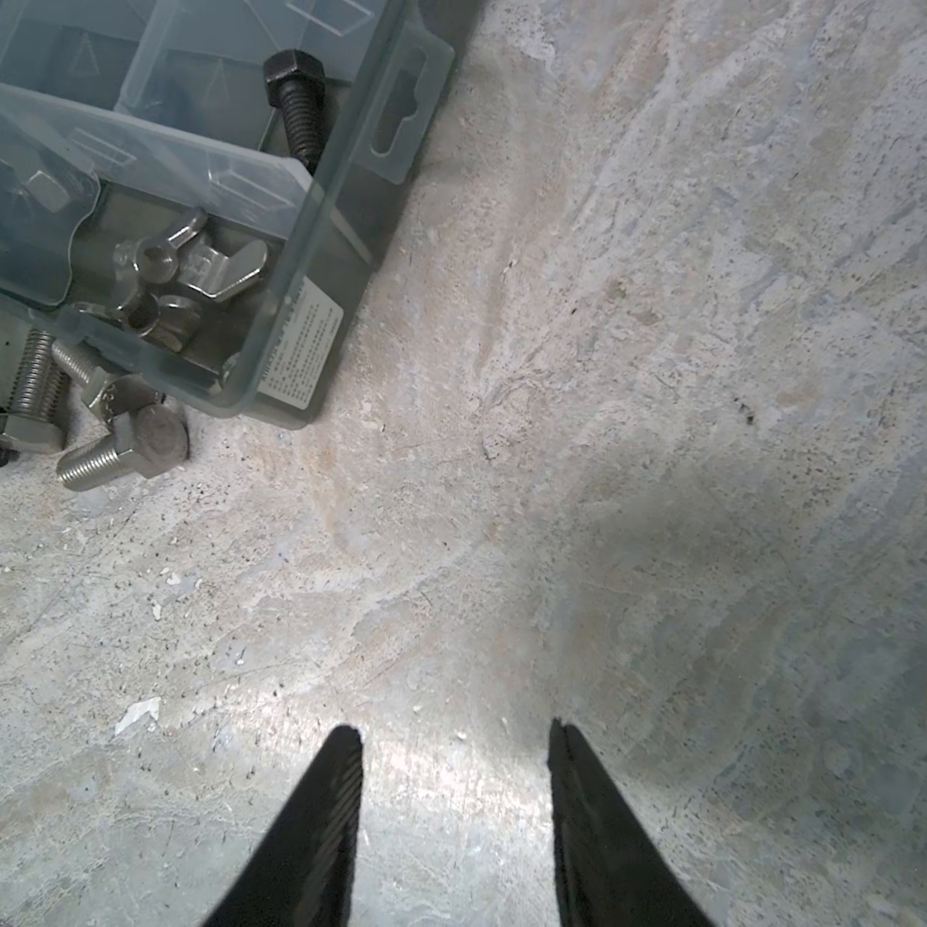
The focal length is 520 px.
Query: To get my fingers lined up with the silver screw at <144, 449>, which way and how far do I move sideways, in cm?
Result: It comes to 10.6 cm left.
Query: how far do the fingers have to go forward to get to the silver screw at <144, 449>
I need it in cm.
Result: 10.6 cm more.
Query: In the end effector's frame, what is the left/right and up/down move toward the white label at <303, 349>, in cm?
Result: The gripper should go 4.3 cm left and 4.2 cm up.
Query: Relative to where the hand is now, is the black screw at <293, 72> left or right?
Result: Left, no doubt.
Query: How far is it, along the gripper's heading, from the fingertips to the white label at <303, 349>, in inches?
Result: Still 3.9 in.
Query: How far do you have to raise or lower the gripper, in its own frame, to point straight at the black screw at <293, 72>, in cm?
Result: The gripper's vertical error to the black screw at <293, 72>, expressed in its own frame, is 12.0 cm up.
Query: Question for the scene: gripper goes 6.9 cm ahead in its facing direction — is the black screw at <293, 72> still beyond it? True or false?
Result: true
